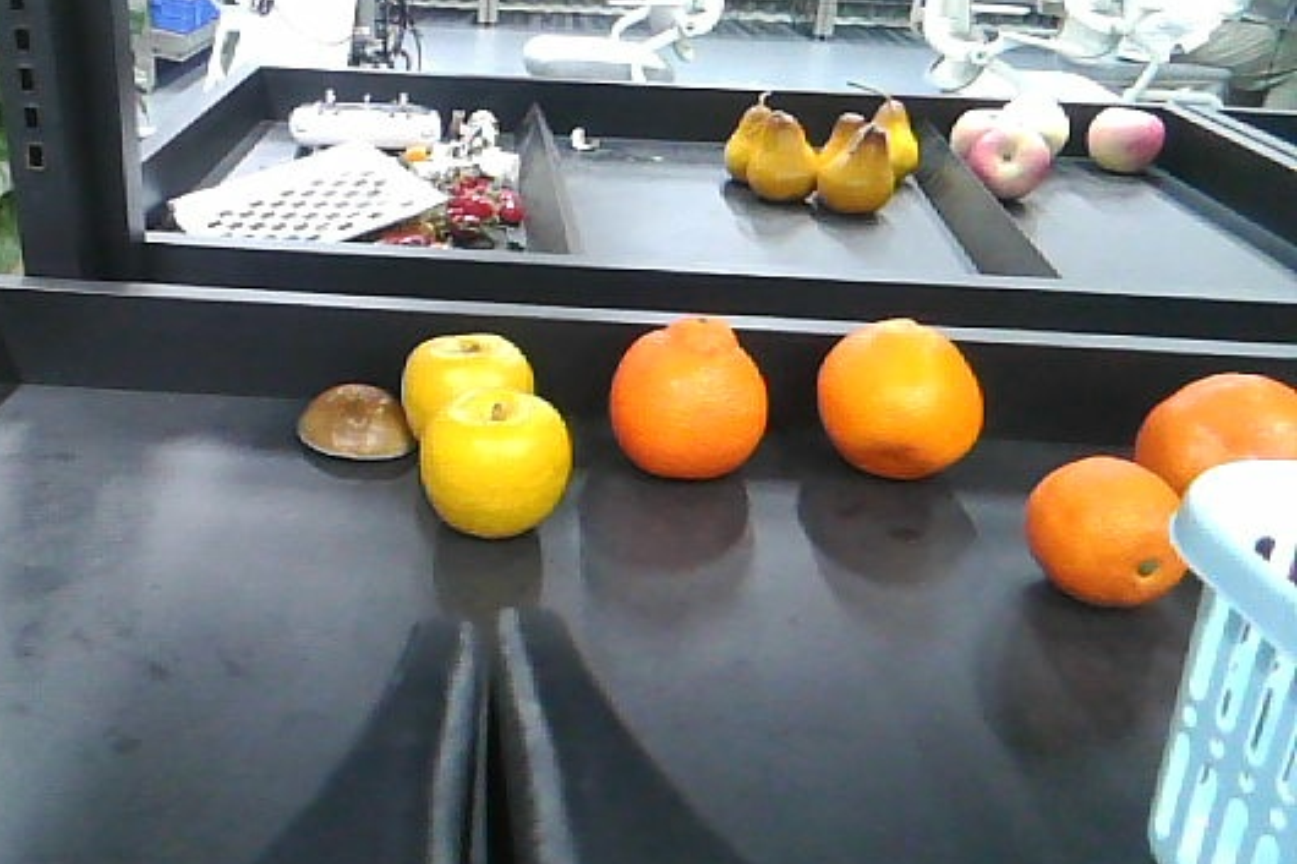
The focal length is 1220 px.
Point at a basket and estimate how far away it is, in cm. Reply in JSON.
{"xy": [1224, 813], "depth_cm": 42.6}
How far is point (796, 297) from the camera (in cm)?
86.5
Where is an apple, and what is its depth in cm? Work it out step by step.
Position in the image: (1126, 138)
Edge pixels: (1125, 108), (1125, 172)
Size in the image = 172 - 108 = 64 px
Real size: about 7.2 cm
Distance from the camera = focal length * real size / size in the image = 1220 * 7.2 / 64 = 137.2 cm
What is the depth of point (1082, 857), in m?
0.477
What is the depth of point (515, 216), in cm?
113.7
